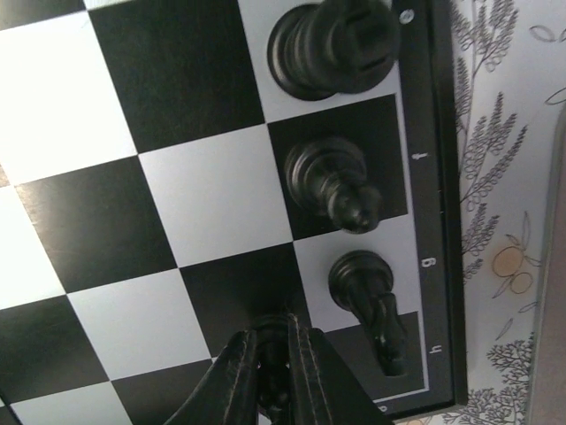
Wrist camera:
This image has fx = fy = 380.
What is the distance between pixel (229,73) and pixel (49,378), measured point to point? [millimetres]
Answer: ~102 millimetres
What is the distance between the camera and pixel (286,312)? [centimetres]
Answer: Looks like 10.7 centimetres.
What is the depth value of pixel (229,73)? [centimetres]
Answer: Roughly 8.6 centimetres from the viewpoint.
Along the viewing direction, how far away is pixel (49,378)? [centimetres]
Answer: 11.0 centimetres, roughly.
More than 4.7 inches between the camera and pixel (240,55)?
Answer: no
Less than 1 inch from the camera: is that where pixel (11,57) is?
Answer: no
